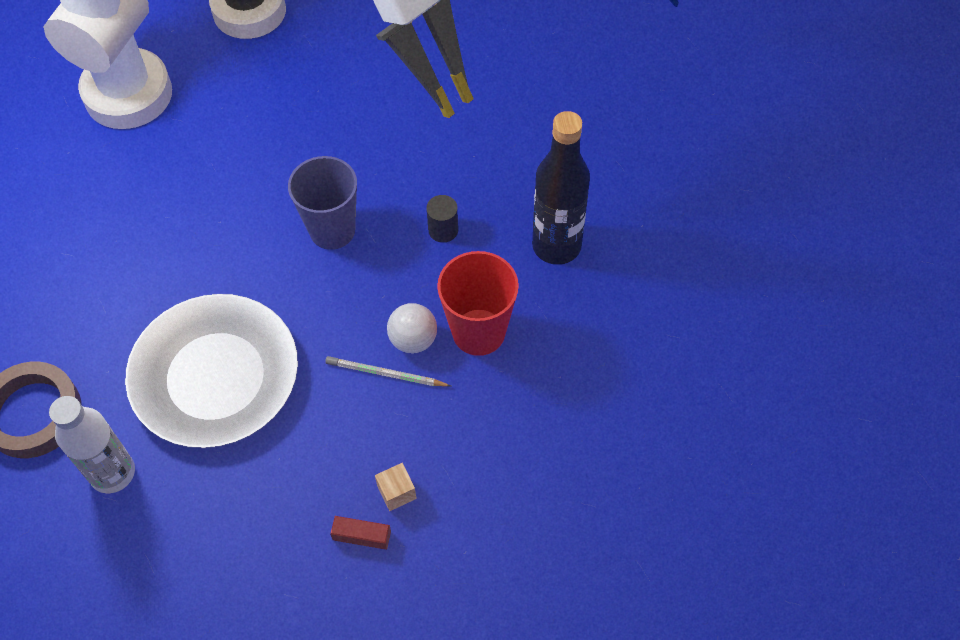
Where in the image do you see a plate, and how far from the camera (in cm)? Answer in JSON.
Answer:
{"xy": [211, 370], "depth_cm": 133.6}

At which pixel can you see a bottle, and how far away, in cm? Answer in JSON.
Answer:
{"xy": [561, 194], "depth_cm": 128.1}

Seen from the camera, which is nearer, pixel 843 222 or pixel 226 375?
pixel 226 375

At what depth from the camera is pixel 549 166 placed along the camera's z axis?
1268 millimetres

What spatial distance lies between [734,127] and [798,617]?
628 millimetres

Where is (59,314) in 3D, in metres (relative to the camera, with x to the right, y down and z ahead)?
(-0.493, -0.006, 1.378)

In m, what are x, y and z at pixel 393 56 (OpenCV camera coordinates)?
(-0.115, -0.351, 1.565)

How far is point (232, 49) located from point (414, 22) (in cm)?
24.7

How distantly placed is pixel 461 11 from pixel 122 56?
17.91 inches

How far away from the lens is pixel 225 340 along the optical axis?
4.444 ft

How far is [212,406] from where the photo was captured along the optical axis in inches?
51.73

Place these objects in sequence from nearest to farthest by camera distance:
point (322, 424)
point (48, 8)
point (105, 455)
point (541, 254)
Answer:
1. point (105, 455)
2. point (322, 424)
3. point (541, 254)
4. point (48, 8)

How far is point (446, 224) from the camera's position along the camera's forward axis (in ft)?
4.555

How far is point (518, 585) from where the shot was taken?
3.991 feet

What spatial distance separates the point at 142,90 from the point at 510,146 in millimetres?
473

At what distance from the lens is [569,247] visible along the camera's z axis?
4.516ft

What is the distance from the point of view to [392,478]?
1.241m

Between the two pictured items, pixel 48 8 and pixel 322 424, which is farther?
pixel 48 8

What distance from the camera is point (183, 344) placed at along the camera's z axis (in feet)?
4.433
